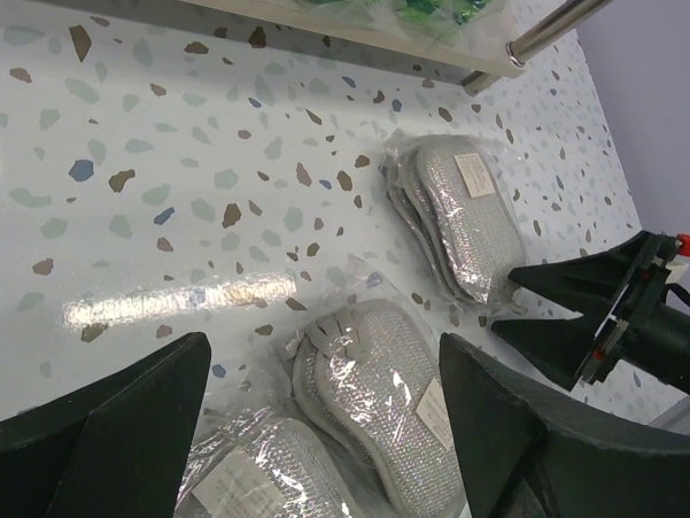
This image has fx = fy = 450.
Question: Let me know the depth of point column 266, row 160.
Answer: Estimated at 34.7 cm.

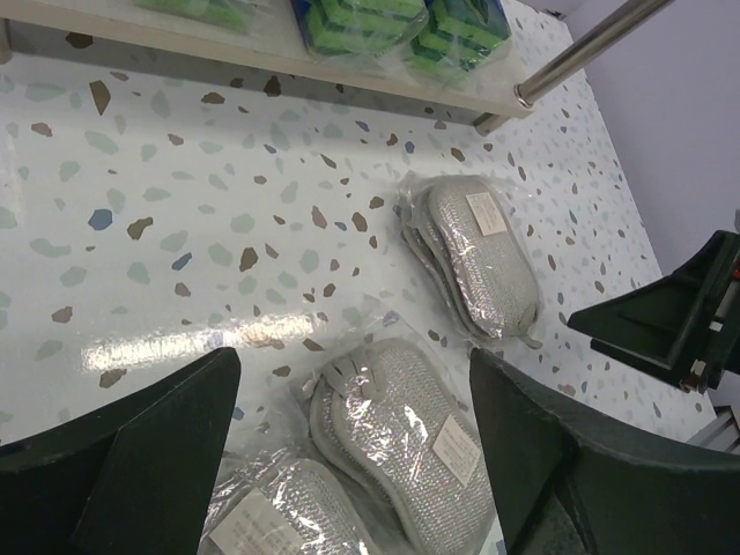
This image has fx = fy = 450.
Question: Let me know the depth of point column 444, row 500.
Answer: Estimated at 29.0 cm.

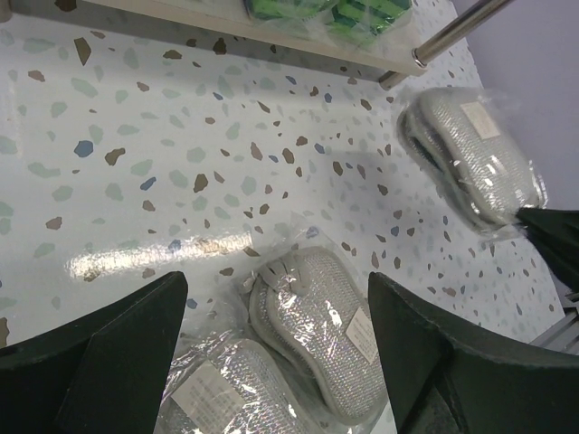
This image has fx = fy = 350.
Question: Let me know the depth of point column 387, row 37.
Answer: Estimated at 45.2 cm.

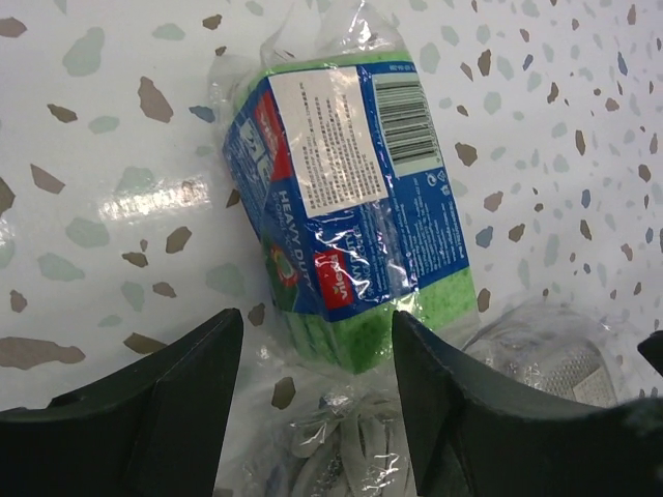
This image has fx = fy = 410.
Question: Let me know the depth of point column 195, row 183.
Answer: Estimated at 18.5 cm.

